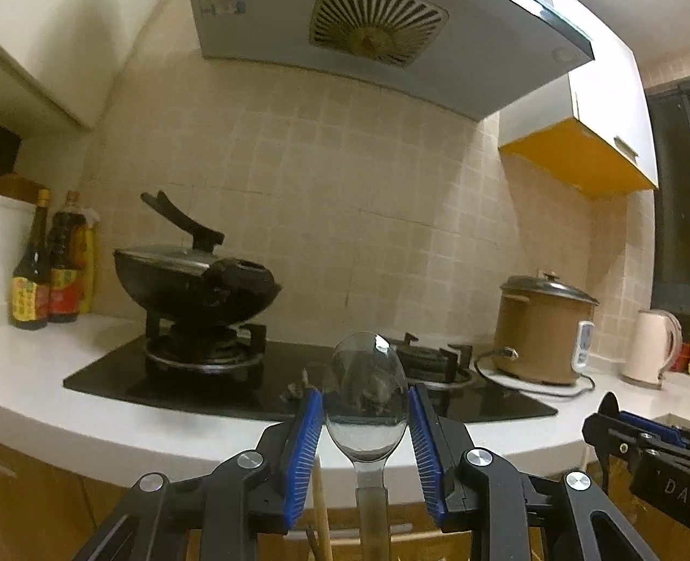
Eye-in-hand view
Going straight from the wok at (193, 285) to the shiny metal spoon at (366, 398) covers 14 in.
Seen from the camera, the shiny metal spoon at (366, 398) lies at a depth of 4 in.
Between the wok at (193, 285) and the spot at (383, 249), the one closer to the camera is the wok at (193, 285).
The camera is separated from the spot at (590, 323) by 25 in.
